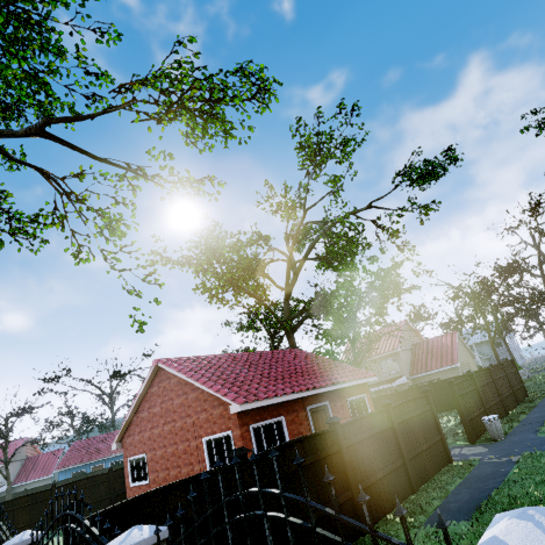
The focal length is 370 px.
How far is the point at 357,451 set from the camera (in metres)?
9.08

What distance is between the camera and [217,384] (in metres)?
16.3

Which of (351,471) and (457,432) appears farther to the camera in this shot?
(457,432)

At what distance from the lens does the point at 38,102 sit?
69.9 feet

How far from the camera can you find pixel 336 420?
29.0 feet

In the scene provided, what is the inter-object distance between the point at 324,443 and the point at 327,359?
15676mm

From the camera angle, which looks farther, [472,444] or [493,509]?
[472,444]

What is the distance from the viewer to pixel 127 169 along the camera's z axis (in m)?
17.1

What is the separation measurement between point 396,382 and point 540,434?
76.1 feet

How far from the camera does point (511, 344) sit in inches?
2533

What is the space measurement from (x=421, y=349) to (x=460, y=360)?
14.6 ft

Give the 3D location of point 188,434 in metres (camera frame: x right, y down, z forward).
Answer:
(-3.66, 7.27, 16.84)

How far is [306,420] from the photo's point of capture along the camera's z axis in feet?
56.2

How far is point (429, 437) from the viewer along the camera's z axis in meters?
11.8

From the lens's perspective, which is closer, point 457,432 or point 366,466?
point 366,466

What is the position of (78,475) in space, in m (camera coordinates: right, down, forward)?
(-23.45, 25.03, 47.30)

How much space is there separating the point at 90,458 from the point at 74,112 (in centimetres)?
4753

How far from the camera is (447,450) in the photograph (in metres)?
12.1

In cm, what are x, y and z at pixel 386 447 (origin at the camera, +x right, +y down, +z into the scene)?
(321, 493, 995)

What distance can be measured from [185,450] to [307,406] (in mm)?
5818

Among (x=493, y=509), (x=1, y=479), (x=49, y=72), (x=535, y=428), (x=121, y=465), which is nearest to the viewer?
(x=493, y=509)

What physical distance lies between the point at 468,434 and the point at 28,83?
26.0 m

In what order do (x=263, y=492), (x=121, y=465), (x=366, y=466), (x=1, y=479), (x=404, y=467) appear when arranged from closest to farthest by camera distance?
1. (x=263, y=492)
2. (x=366, y=466)
3. (x=404, y=467)
4. (x=121, y=465)
5. (x=1, y=479)
